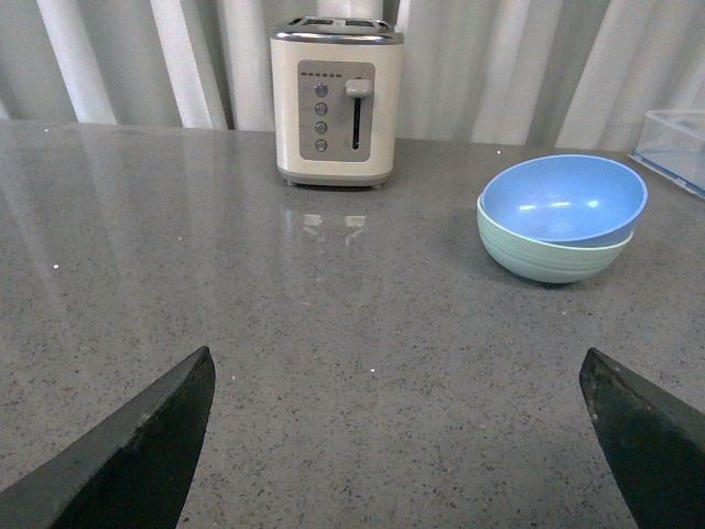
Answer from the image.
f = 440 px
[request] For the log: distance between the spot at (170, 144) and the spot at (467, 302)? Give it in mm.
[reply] 554 millimetres
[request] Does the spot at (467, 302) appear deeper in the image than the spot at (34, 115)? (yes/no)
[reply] no
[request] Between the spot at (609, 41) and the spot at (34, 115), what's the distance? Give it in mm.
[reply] 974 millimetres
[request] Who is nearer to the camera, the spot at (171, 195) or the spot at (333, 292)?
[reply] the spot at (333, 292)
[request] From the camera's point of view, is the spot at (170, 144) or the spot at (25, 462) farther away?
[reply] the spot at (170, 144)
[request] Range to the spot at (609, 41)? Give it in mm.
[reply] 679 millimetres
